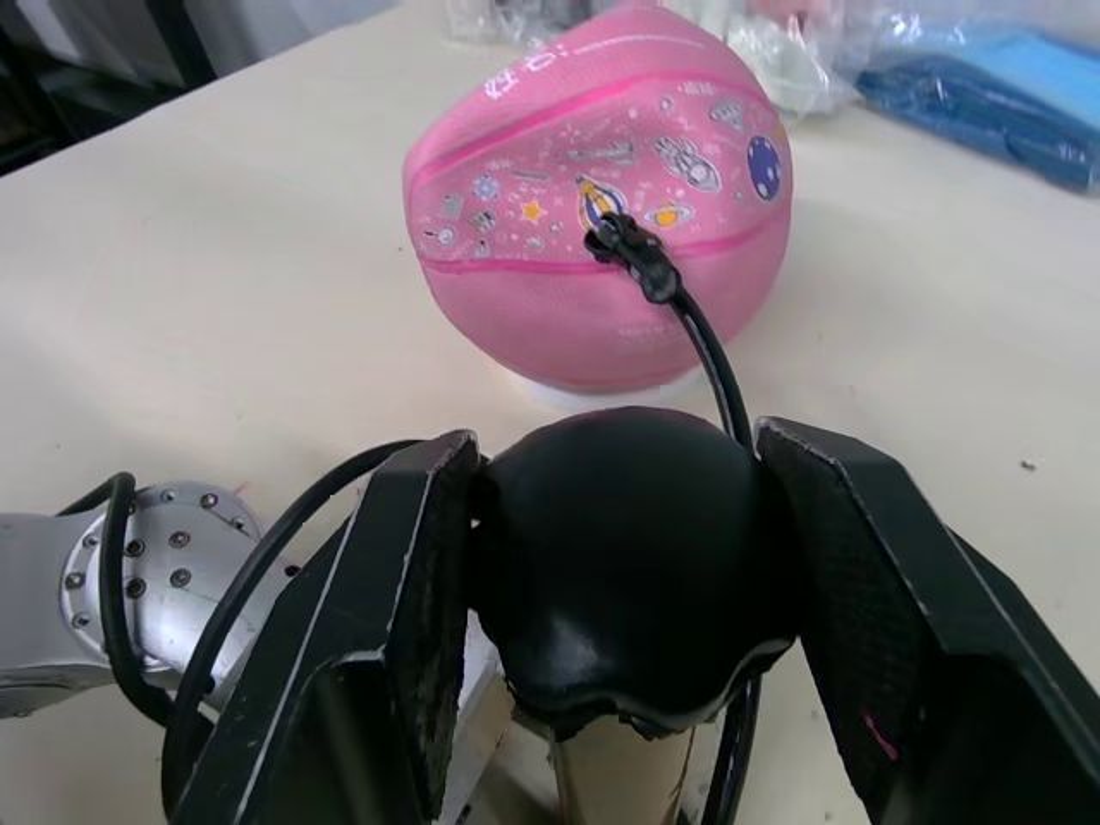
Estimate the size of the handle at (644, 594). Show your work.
True span ≈ 4.2 cm
Opposite edges: (572, 419), (697, 722)
Apparent span = √((697 − 572)² + (722 − 419)²) = 328 px
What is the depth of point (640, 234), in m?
0.230
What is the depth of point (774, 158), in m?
0.252
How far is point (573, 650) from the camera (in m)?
0.072
